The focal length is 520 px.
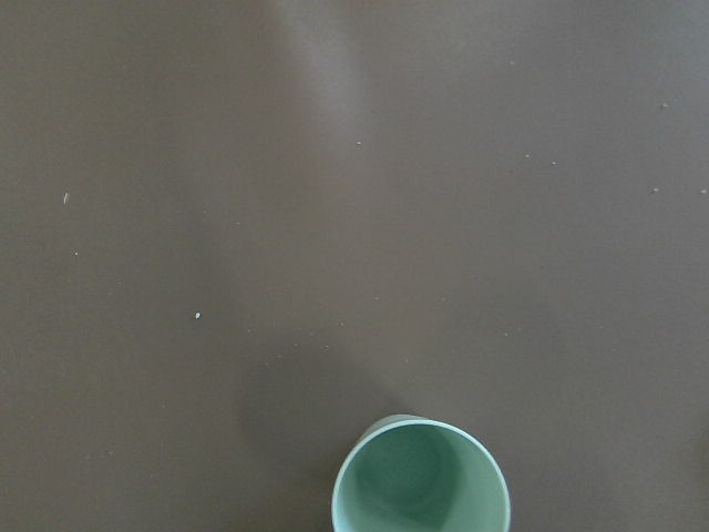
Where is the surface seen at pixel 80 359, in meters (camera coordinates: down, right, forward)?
(0.054, -0.165, 0.309)

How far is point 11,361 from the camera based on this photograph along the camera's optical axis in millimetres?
308

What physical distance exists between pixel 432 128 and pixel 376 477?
0.22 meters

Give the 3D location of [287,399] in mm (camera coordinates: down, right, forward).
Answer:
(78, -40, 306)

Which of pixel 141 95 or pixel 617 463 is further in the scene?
pixel 141 95

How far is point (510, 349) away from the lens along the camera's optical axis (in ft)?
1.02

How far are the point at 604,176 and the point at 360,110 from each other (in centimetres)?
16.1

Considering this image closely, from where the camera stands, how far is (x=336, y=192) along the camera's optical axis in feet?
1.07

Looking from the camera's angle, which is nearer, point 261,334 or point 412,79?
point 261,334

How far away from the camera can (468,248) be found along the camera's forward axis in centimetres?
32.0

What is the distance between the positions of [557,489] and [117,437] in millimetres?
259

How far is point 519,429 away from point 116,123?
0.31 metres

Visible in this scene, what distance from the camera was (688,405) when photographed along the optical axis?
307 millimetres

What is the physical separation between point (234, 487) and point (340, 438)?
0.220 ft

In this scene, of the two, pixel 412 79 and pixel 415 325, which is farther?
pixel 412 79

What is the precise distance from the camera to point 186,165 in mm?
327

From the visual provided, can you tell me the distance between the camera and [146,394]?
306 mm

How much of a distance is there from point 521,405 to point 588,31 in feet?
0.82

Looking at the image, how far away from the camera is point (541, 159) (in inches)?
12.96

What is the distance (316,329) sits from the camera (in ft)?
1.02

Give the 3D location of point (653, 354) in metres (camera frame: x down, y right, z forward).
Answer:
(0.052, 0.181, 0.312)
